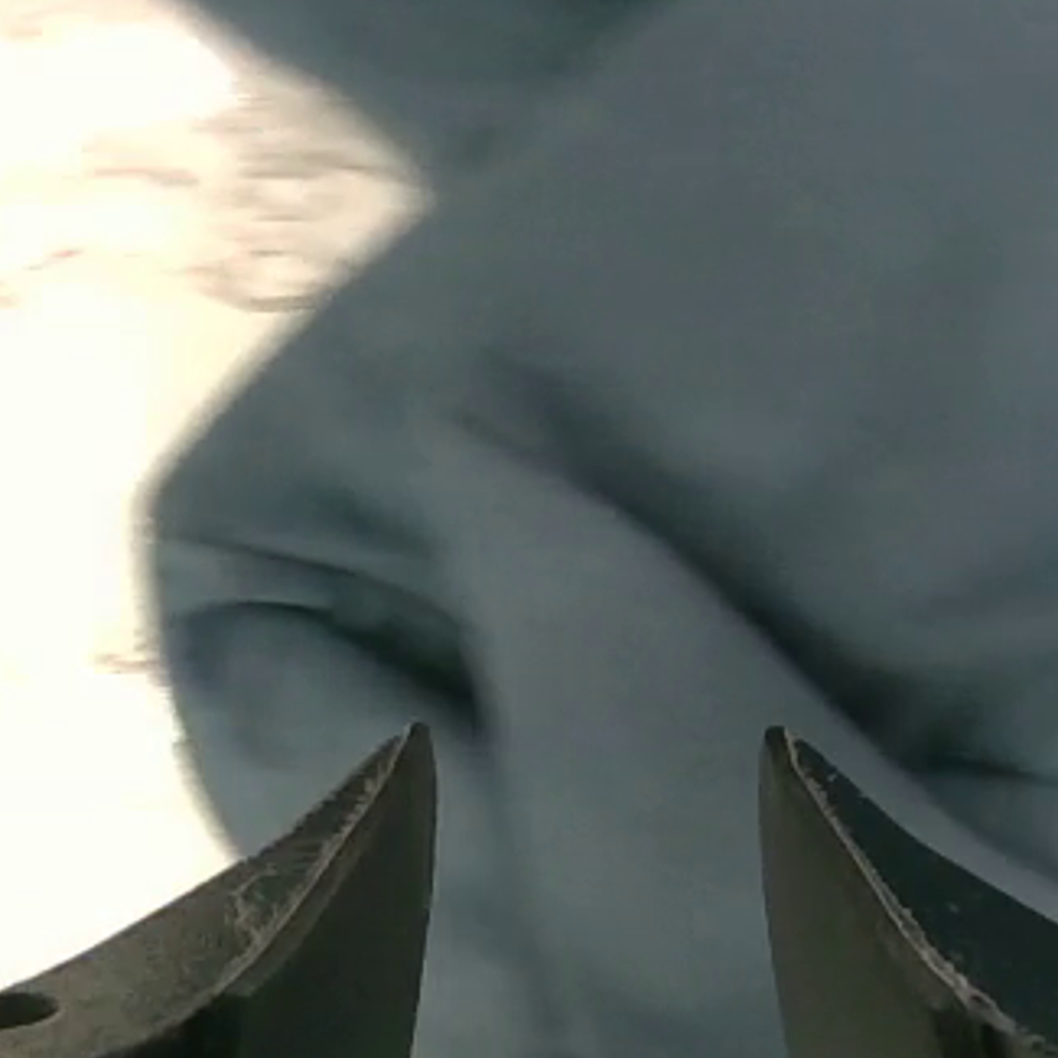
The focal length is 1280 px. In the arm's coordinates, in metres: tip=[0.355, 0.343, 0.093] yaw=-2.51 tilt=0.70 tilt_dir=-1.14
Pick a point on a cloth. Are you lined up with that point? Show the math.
Cloth: pixel (893, 349)
Going straight down, the gripper lands at: (542, 680)
Offset right in the image ≈ 0.054 m
Offset up in the image ≈ 0.050 m
Image right, in the arm's axes = (cos(yaw), sin(yaw)) = (cos(-2.51), sin(-2.51)) = (-0.807, -0.590)
Image up, in the arm's axes = (-sin(yaw), cos(yaw)) = (0.590, -0.807)
Move = offset right * image right + offset up * image up = 0.054 * (-0.807, -0.590) + 0.050 * (0.590, -0.807) = (-0.014, -0.072) m
Goal = tip + move = (0.355, 0.343) + (-0.014, -0.072) = (0.341, 0.271) m
Distance to move = sqrt((-0.014)^2 + (-0.072)^2) = 0.073 m
Lined up (within 0.02 m)? 0.073 >= 0.02, so no
